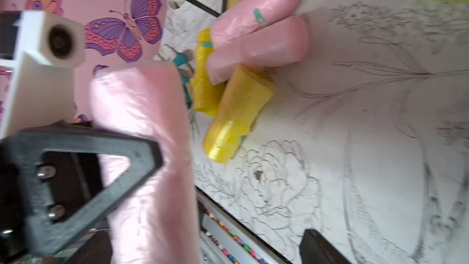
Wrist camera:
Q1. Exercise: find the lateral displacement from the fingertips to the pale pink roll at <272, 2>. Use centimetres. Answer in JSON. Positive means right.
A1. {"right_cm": 8.5}

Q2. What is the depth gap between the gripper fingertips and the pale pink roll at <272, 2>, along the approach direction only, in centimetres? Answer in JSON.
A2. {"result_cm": 25.4}

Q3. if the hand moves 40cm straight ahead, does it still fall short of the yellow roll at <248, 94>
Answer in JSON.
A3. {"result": false}

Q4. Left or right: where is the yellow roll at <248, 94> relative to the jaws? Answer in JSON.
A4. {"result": "right"}

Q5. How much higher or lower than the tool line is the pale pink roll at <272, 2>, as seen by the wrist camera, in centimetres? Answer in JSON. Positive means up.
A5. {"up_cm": 8.4}

